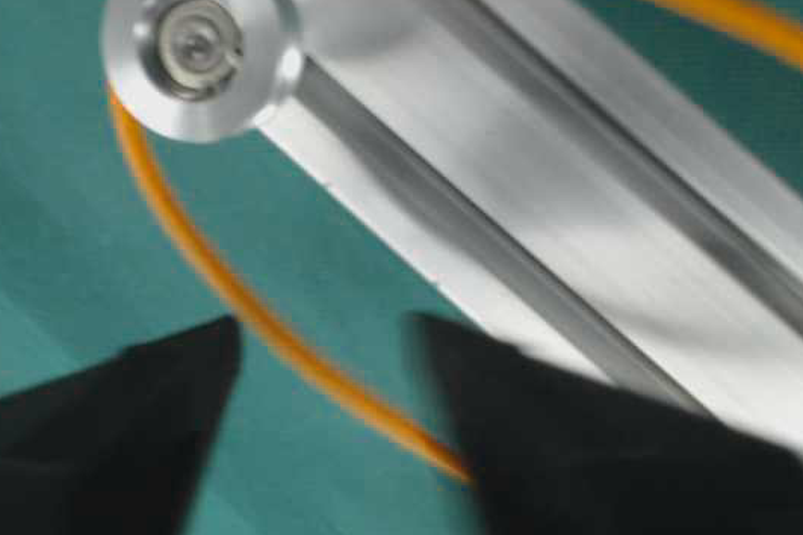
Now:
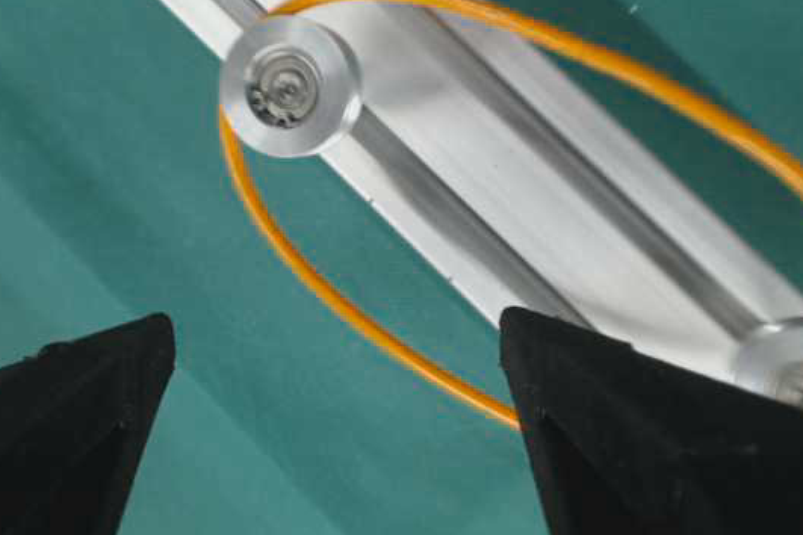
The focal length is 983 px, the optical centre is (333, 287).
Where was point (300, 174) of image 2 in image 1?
[233, 152]
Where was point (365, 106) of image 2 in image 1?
[310, 59]
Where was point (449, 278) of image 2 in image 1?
[435, 282]
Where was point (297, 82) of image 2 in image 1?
[208, 34]
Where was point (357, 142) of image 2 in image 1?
[305, 109]
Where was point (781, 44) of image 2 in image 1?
out of view
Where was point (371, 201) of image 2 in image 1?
[327, 186]
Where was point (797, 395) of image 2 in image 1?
out of view
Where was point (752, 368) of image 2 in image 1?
out of view
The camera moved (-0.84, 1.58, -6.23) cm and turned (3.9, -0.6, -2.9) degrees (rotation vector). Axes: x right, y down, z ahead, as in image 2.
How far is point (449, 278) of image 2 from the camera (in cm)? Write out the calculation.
Match in image 1: (435, 282)
Lens distortion: small
With the camera's turn undone = (435, 282) rotated by (-3.9, 0.6, 2.9) degrees = (444, 354)
Shift in y = 354 − 278 = 76 px
Pixels from centre = 354 − 287 = 67 px
Depth = (focal length × move down − pixels from centre × move ahead) ÷ shift = (983 × 1.58 − 67 × (-6.23)) ÷ 76 = (1553.14 − (-417.41)) ÷ 76 = 1970.55 ÷ 76 = 25.9 cm
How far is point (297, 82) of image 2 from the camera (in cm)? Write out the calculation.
Match in image 1: (208, 34)
Lens distortion: small
With the camera's turn undone = (208, 34) rotated by (-3.9, 0.6, 2.9) degrees = (231, 99)
Shift in x = 231 − 297 = -66 px
Pixels from centre = 231 − 333 = -102 px
Depth = (focal length × move right − pixels from centre × move ahead) ÷ shift = (983 × (-0.84) − (-102) × (-6.23)) ÷ (-66) = (-825.72 − 635.46) ÷ (-66) = -1461.18 ÷ (-66) = 22.1 cm
